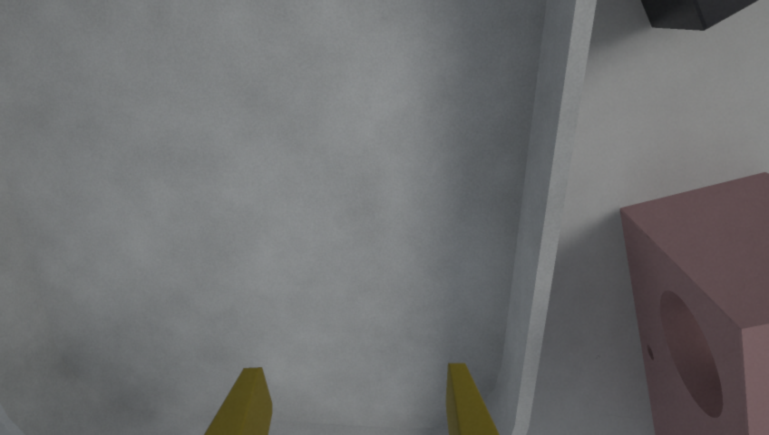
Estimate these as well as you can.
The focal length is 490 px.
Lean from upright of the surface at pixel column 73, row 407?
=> 0 deg
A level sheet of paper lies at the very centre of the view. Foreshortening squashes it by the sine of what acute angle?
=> 67 deg
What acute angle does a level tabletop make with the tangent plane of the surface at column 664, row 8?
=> 90 deg
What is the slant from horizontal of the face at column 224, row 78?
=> 0 deg
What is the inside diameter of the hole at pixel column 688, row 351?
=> 4 centimeters
